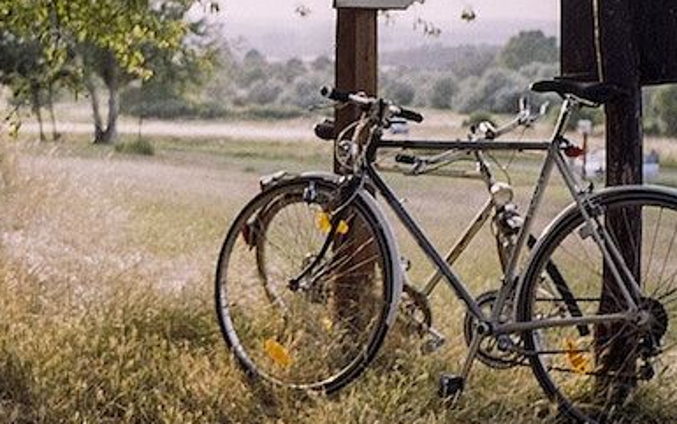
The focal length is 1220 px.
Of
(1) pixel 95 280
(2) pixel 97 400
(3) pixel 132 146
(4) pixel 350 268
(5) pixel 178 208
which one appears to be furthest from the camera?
(3) pixel 132 146

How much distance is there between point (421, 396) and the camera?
4781 millimetres

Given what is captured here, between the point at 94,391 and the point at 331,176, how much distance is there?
1295 mm

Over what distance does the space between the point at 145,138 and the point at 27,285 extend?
1009 centimetres

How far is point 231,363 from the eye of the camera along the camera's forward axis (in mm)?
5136

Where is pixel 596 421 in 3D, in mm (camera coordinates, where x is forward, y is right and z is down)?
(4681, 964, 778)

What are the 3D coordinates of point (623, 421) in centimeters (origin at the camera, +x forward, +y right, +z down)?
(472, 107, 78)

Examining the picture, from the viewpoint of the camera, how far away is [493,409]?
4752 mm

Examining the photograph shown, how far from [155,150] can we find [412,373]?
1059 centimetres

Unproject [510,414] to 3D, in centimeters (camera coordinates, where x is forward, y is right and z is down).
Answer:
(473, 65, 76)

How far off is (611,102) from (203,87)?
11.8m

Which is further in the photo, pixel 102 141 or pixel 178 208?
pixel 102 141

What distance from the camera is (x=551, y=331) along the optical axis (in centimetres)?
475

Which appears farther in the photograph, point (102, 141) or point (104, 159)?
point (102, 141)

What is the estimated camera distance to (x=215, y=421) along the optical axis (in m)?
4.66

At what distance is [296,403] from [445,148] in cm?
118

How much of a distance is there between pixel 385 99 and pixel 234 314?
1204mm

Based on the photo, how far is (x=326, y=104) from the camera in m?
5.49

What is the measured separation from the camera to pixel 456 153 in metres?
4.91

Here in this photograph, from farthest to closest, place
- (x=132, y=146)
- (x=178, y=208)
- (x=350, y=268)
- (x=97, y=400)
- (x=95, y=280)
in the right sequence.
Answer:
1. (x=132, y=146)
2. (x=178, y=208)
3. (x=95, y=280)
4. (x=350, y=268)
5. (x=97, y=400)

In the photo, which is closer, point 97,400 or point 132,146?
point 97,400

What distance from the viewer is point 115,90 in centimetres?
1899

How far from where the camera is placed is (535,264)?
4491mm
